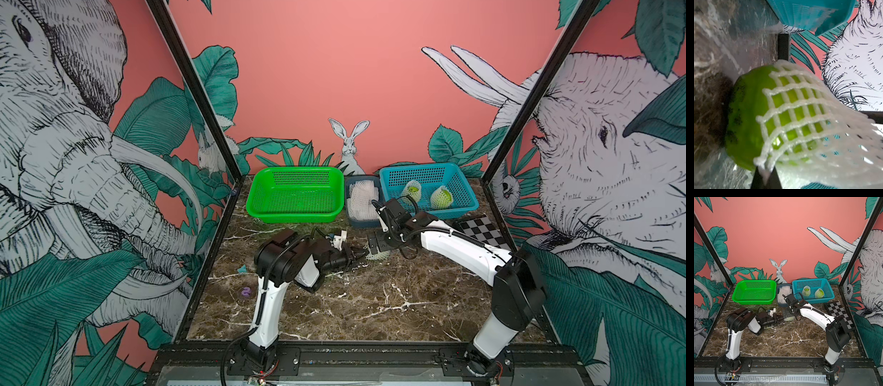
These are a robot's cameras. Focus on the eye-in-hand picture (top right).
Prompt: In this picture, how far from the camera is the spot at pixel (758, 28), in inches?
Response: 8.2

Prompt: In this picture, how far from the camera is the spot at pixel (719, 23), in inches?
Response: 3.9

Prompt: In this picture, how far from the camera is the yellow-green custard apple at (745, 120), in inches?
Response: 3.9

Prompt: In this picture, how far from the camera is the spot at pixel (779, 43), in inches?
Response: 17.1

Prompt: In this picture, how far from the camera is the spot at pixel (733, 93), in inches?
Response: 4.4

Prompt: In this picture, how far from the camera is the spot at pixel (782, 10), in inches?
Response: 10.5

